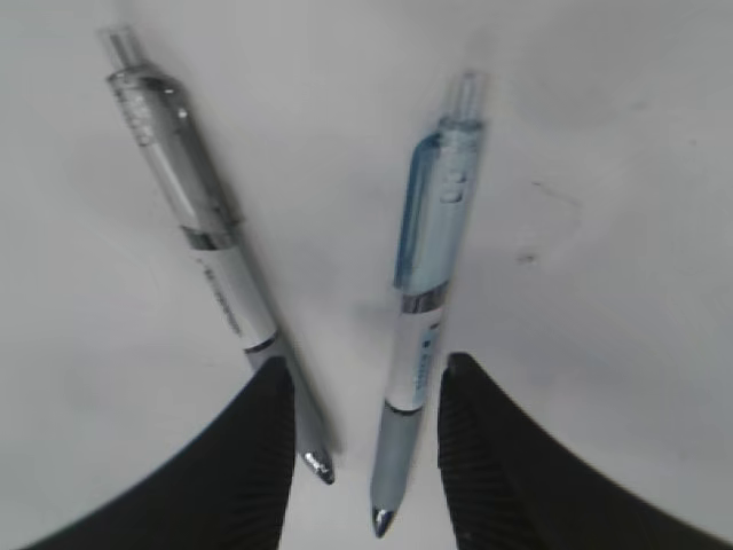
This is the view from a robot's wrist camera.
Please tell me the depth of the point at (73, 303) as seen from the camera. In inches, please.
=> Depth: 7.5 in.
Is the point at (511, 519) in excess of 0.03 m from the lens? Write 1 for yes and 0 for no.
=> 1
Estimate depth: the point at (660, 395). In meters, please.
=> Its depth is about 0.160 m.
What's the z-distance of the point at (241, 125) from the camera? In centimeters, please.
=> Its depth is about 15.5 cm.
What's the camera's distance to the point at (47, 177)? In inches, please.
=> The camera is 6.8 in from the point at (47, 177).
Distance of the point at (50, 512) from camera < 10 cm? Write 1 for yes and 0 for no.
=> 0
